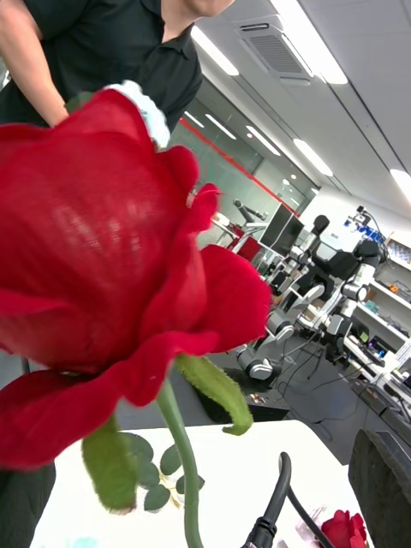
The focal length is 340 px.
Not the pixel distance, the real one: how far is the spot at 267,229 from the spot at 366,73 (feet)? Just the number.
6.4
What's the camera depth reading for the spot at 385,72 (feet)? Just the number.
10.5
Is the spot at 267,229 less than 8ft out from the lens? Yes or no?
no
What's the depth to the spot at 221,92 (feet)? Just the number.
19.8
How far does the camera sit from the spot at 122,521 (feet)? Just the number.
1.3
